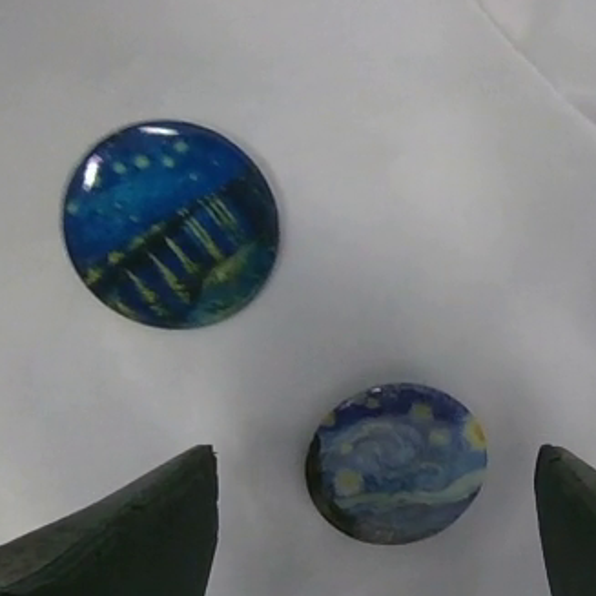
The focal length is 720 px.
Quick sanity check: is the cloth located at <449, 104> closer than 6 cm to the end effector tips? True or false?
False.

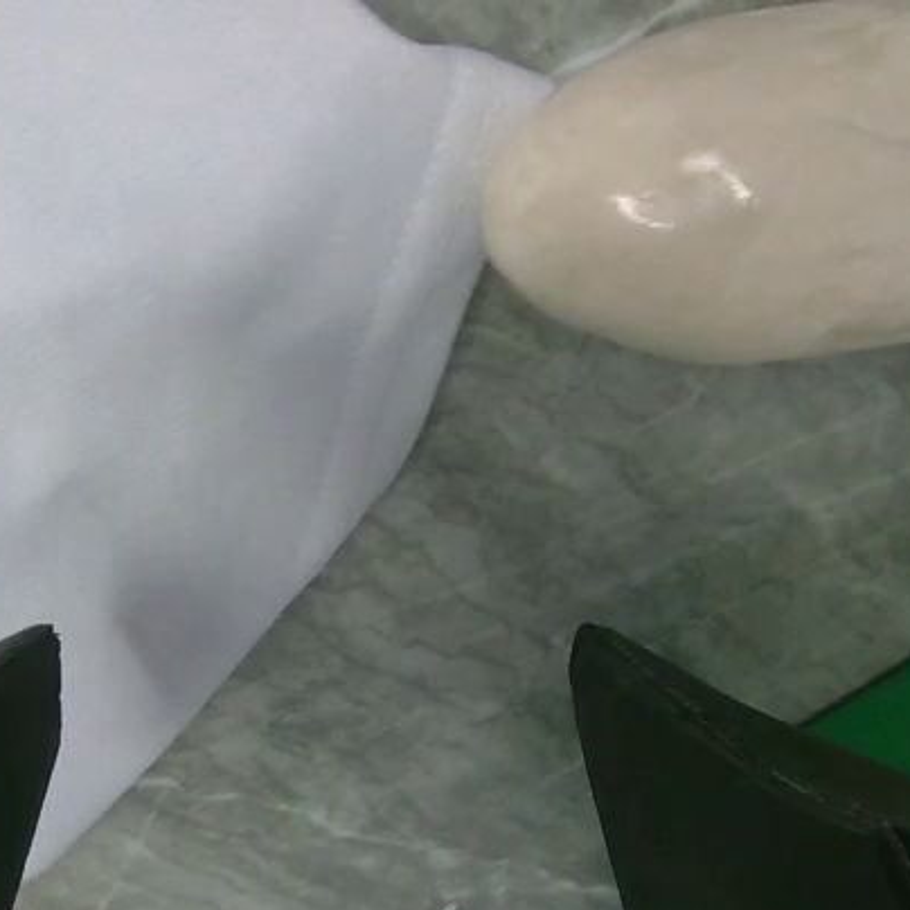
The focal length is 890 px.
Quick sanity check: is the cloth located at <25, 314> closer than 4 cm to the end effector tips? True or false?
False.

